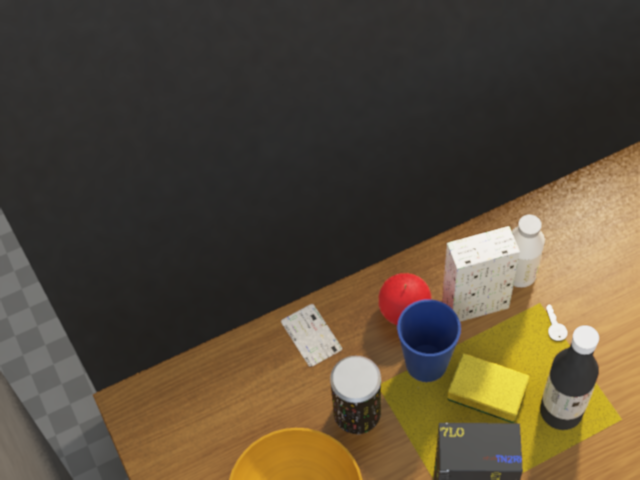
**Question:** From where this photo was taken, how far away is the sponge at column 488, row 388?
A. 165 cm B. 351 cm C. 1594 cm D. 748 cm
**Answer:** A

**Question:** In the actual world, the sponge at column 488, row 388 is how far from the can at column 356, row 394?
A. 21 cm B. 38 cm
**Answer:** A

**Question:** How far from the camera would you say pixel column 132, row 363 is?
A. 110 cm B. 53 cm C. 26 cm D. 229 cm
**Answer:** D

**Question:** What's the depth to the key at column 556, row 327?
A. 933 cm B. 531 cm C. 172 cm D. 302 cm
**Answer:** C

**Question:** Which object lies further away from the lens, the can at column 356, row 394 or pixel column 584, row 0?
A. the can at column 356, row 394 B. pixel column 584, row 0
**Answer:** B

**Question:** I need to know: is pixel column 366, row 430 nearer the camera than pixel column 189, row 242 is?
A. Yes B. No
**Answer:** A

